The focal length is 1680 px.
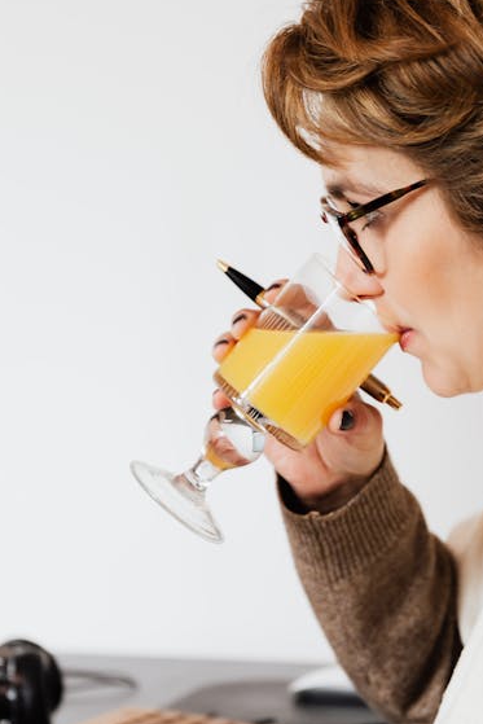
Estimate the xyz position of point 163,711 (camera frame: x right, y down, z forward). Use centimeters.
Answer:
(-7, 31, 151)

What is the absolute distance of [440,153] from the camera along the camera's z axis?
3.76ft

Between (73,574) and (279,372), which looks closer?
(279,372)

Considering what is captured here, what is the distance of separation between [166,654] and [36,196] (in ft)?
2.07

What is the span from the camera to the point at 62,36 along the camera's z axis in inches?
87.2

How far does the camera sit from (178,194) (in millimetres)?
2133

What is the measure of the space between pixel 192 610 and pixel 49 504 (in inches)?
10.3

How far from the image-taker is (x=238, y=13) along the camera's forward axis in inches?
81.1

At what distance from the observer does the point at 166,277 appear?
216cm

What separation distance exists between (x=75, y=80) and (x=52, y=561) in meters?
0.65

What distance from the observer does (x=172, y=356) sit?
7.12ft

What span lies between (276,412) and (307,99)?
0.29 m

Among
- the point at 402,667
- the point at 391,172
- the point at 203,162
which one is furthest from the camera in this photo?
the point at 203,162

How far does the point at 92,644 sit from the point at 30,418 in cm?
32

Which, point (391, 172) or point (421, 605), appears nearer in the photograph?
point (391, 172)

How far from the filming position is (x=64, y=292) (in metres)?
2.25

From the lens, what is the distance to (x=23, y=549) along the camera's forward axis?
2.35 m

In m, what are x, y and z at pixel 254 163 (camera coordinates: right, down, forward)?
(0.02, -0.24, 2.06)

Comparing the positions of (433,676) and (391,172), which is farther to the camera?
(433,676)

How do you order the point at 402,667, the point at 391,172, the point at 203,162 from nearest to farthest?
the point at 391,172, the point at 402,667, the point at 203,162

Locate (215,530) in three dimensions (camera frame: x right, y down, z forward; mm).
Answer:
(-21, 137, 1367)

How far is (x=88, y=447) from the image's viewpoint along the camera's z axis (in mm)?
2263

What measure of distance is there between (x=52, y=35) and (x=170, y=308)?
398 mm
